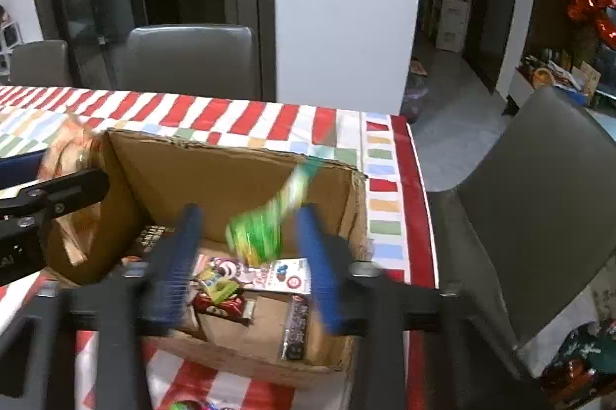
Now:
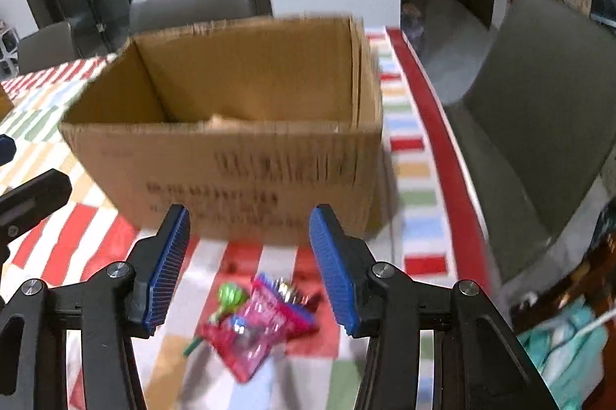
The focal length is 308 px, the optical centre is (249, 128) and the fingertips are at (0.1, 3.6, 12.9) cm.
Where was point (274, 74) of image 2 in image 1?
[259, 201]
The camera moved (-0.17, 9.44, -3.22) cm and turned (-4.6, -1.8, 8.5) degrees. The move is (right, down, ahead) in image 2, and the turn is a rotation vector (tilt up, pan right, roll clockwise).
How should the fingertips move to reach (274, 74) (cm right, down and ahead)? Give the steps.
Match in image 1: (259, 201)
Lens distortion: small
Without the rotation = (259, 201) rotated by (4.6, 1.8, -8.5) degrees = (277, 173)
Parallax in y = 173 - 74 = 99 px
Pixels from centre = 173 - 128 = 45 px
Depth = (focal length * move down - pixels from centre * move ahead) / parallax = (308 * 9.44 - 45 * (-3.22)) / 99 = (2907.52 - (-144.9)) / 99 = 3052.42 / 99 = 30.8 cm
Right of the camera = (x - centre x) * depth / focal length = (274 - 249) * 30.8 / 308 = 2.5 cm
Down from the camera = (y - centre y) * depth / focal length = (74 - 128) * 30.8 / 308 = -5.4 cm
From the fingertips = (right, down, depth) - fingertips = (2.5, -5.4, 30.8) - (0.1, 3.6, 12.9) = (2.4, -9.0, 17.9) cm
Is that point where the fingertips would close? no
